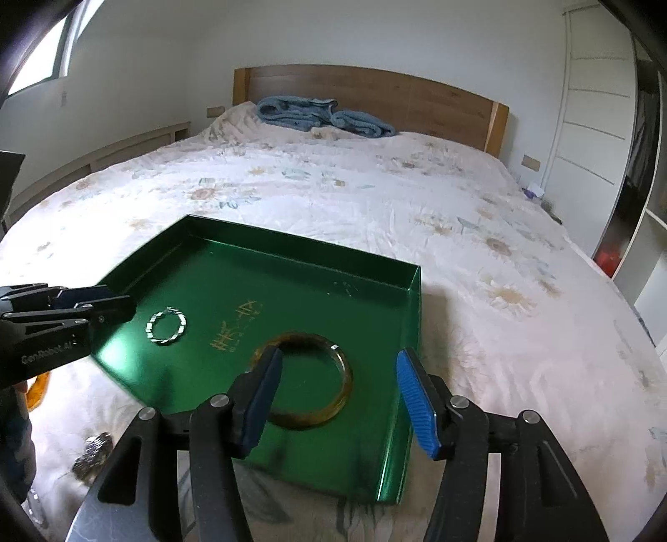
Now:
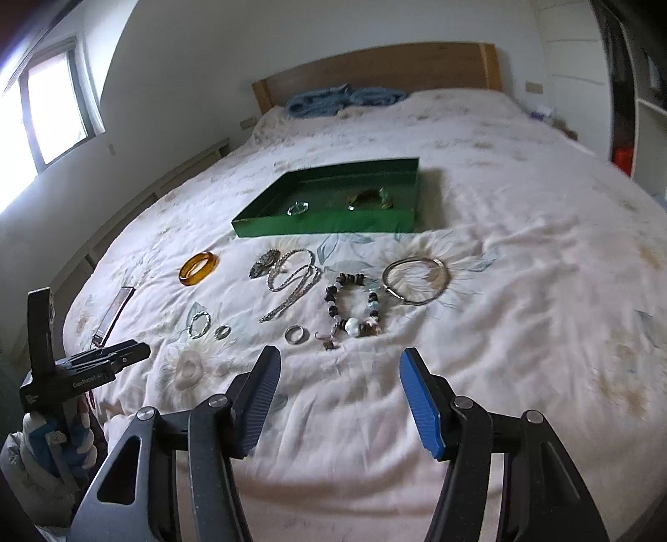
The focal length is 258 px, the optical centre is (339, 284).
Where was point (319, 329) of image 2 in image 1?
out of view
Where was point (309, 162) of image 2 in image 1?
[238, 196]
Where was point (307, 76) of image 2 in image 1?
[295, 78]
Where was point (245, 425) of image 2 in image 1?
on the gripper
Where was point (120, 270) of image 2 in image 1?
out of view
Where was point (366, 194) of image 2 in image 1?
[297, 342]
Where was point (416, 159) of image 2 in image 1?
[412, 269]
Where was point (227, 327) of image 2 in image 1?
out of view
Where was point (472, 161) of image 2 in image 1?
[490, 283]
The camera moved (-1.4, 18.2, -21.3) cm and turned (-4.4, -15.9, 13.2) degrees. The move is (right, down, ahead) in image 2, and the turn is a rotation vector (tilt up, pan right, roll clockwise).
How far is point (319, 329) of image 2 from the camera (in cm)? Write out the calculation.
In image 1: out of view, so can't triangulate
Depth by eye: about 24.2 cm
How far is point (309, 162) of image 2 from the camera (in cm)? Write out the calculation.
In image 1: (238, 196)
Lens distortion: too large to triangulate
Depth by eye: about 67.8 cm
